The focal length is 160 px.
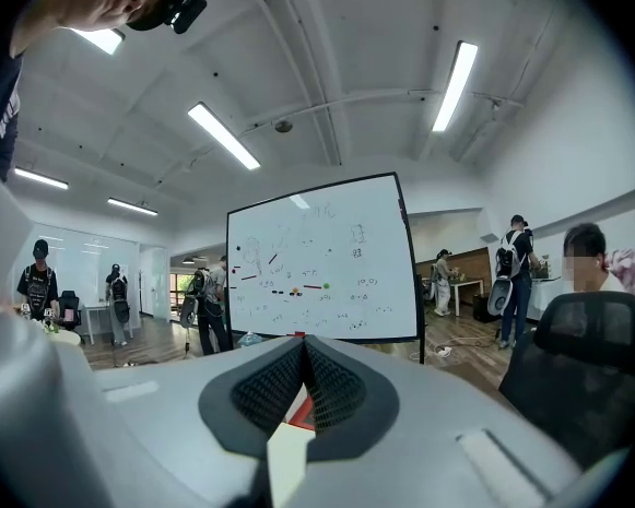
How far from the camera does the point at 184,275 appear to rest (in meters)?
5.047

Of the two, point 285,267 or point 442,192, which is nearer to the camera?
point 285,267

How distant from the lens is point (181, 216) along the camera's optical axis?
160.81 inches

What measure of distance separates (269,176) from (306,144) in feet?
3.791

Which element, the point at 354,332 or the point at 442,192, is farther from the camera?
the point at 442,192

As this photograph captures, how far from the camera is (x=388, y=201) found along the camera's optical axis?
0.866m

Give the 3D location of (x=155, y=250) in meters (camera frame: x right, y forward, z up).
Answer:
(-5.130, 3.920, 0.140)

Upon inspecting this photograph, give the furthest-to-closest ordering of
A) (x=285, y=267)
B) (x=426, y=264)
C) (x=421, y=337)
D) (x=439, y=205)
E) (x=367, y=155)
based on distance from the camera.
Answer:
(x=426, y=264) > (x=367, y=155) > (x=439, y=205) > (x=285, y=267) > (x=421, y=337)

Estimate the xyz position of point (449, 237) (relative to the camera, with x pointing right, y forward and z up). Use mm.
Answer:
(3350, 3603, 428)

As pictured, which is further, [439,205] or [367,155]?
[367,155]

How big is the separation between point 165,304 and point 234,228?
5039 millimetres

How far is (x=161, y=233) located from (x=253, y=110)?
4.475 m

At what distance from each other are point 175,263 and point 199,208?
2.603 m

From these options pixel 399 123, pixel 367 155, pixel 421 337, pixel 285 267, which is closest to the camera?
pixel 421 337

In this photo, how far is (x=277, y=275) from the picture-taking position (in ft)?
3.273

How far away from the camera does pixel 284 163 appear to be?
3354mm

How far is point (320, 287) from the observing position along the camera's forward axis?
911 mm

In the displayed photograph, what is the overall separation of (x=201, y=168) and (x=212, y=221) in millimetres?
1318

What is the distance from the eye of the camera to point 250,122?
219.9 cm

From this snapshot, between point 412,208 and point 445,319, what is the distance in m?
2.587

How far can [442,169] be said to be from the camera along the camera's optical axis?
280.7cm

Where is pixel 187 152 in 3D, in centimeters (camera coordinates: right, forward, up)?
(-258.0, 247.2, 208.4)

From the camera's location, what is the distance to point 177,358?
174.7 cm
